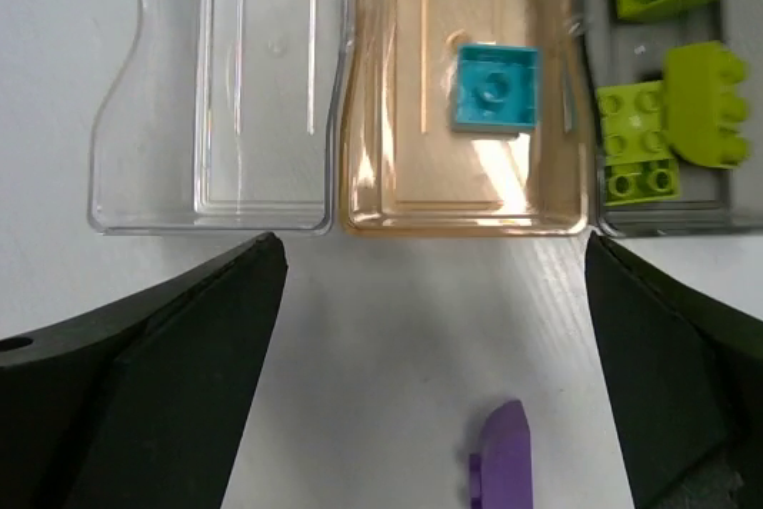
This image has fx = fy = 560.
State the lateral offset of the cyan lego at pixel (496, 83) with respect to the gripper tips. In millimetres, please. No need to be exact. -> It's 21 millimeters right.
If we only count the gripper's forward direction, how far is the cyan lego at pixel (496, 83) from the fingertips? In millimetres, please. No need to be exact. -> 93 millimeters or so.
